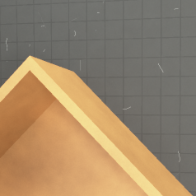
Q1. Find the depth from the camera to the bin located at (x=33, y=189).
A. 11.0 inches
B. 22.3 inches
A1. A

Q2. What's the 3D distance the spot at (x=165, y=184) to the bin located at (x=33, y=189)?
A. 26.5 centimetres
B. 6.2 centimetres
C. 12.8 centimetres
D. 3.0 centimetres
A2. C

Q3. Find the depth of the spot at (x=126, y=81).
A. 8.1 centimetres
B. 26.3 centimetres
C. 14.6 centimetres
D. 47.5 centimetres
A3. B

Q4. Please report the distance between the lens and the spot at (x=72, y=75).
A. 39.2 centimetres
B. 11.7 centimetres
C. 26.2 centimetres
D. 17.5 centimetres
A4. C

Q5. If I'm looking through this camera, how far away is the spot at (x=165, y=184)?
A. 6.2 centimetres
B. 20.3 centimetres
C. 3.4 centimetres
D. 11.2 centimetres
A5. B

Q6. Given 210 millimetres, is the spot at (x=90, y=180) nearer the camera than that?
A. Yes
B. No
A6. B

